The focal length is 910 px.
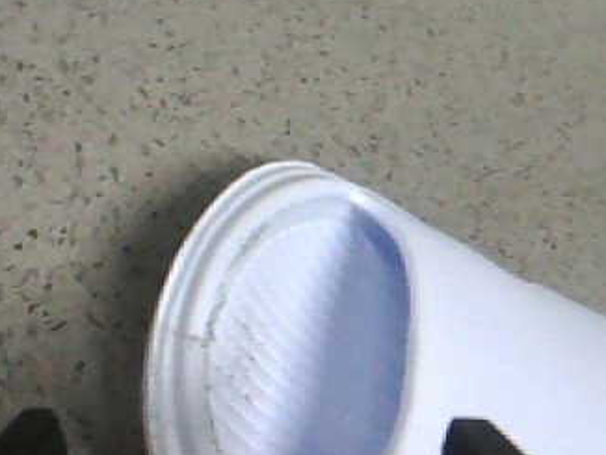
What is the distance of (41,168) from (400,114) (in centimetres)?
12.4

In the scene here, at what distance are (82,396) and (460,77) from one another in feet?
0.571

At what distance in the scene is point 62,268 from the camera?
0.596 ft

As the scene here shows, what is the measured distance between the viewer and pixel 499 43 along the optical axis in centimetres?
32.2

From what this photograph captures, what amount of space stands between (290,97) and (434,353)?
0.271ft

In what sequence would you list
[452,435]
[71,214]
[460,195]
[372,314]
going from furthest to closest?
[460,195]
[372,314]
[71,214]
[452,435]

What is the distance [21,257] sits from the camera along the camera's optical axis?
17.5cm

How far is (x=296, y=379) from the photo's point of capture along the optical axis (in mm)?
198

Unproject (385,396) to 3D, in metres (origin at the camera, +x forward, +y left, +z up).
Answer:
(0.192, -0.017, -0.035)

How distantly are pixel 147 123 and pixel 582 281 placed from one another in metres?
0.192

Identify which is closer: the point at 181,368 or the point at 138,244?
the point at 181,368

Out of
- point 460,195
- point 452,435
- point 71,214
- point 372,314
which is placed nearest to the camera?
point 452,435

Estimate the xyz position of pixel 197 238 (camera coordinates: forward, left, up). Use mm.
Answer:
(175, 20, -2)

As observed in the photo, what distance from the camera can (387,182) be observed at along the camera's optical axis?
263 millimetres

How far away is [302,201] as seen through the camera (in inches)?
7.74

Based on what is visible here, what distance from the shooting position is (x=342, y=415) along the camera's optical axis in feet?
0.643

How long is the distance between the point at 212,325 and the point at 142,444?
3.7 cm

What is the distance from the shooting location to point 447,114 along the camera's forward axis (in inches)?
11.47

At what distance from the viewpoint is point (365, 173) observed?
0.256 metres

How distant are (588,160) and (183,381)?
0.237 meters

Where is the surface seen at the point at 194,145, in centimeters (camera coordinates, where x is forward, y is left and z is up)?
(21.2, 2.5, 1.9)

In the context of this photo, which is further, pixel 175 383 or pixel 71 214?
pixel 71 214

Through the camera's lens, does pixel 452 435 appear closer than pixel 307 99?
Yes
